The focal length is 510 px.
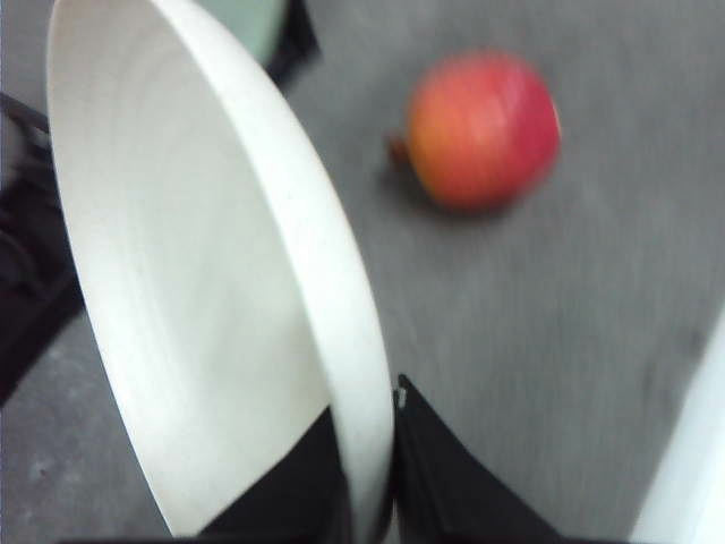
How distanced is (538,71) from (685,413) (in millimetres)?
235

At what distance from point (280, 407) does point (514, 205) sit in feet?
0.64

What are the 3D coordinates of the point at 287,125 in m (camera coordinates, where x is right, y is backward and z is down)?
(-0.015, -0.086, -0.024)

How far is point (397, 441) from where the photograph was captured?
104 mm

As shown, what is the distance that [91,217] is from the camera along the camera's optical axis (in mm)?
223

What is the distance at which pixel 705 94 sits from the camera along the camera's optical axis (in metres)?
0.32

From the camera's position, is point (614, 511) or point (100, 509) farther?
point (100, 509)

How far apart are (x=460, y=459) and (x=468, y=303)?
19.6 cm

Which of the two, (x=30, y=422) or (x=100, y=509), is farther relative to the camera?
(x=30, y=422)

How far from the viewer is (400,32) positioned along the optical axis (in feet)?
1.31

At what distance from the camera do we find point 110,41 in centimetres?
15.8

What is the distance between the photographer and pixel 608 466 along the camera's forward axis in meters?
0.23

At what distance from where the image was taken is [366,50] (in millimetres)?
397

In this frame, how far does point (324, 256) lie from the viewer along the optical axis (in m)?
0.08

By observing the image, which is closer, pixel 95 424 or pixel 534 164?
pixel 534 164

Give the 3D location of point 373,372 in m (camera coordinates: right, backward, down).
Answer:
(-0.001, -0.089, 0.017)

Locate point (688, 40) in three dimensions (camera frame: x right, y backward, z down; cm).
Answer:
(20.9, -34.6, -15.5)

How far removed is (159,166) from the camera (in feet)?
0.60

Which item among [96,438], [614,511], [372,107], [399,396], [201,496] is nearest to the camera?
[399,396]

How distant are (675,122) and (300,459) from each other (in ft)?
1.06

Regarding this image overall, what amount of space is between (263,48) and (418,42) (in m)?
0.12

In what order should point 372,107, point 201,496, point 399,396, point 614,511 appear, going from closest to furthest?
point 399,396, point 201,496, point 614,511, point 372,107

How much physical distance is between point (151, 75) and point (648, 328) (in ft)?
0.81
